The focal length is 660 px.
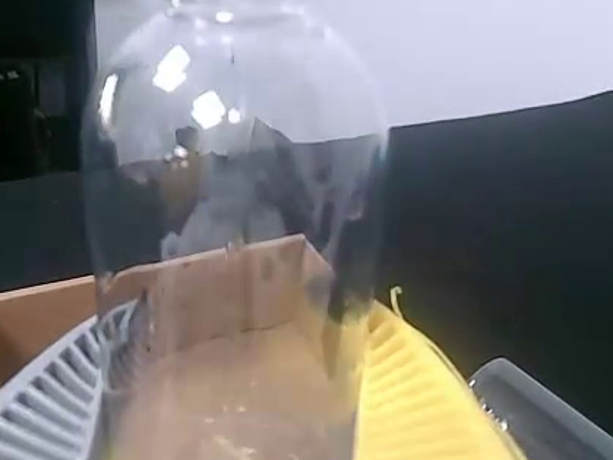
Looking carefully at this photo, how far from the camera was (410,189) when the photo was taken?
1.806 feet

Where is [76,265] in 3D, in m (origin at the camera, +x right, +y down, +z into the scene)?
(-0.142, 0.022, 0.402)

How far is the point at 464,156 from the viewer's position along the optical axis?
622 mm

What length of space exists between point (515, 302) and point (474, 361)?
7.0cm

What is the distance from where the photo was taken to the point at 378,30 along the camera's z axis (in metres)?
1.00

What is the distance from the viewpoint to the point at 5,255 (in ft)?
1.32

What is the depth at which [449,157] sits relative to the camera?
2.033 ft

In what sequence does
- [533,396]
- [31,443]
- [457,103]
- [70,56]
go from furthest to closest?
[70,56]
[457,103]
[533,396]
[31,443]

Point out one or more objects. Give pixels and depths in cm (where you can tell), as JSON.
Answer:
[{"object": "box", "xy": [37, 314]}, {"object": "bottle", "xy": [227, 238], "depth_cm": 9.2}]

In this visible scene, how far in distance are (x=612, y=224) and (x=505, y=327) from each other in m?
0.18

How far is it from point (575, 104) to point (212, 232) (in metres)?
0.78

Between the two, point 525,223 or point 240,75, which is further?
point 525,223

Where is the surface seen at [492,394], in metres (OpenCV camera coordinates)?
(0.092, 0.082, 0.348)

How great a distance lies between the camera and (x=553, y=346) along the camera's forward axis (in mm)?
388

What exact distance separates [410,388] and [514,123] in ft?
2.15

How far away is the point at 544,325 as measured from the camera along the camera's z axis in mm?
404

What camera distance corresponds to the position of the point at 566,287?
1.453 ft

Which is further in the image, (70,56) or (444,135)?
(70,56)
